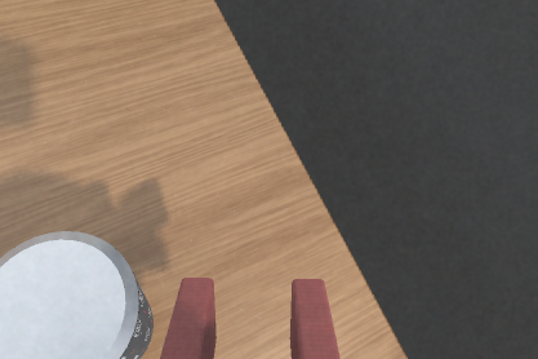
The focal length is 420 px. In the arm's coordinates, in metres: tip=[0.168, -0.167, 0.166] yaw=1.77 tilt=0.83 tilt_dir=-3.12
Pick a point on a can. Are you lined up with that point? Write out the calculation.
Can: pixel (58, 314)
Where the gripper would land if lowered vertically: (209, 331)
Offset right in the image: about -0.059 m
Offset up in the image: about 0.000 m
Image right, in the arm's axes = (cos(yaw), sin(yaw)) = (cos(1.77), sin(1.77)) = (-0.198, 0.980)
Image up, in the arm's axes = (-sin(yaw), cos(yaw)) = (-0.980, -0.198)
Move = offset right * image right + offset up * image up = -0.059 * (-0.198, 0.980) + 0.000 * (-0.980, -0.198) = (0.012, -0.058) m
New position = tip + move = (0.168, -0.167) + (0.012, -0.058) = (0.180, -0.225) m
Distance to move = sqrt(0.012^2 + (-0.058)^2) = 0.059 m
Lined up (within 0.02 m)? 0.059 >= 0.02, so no
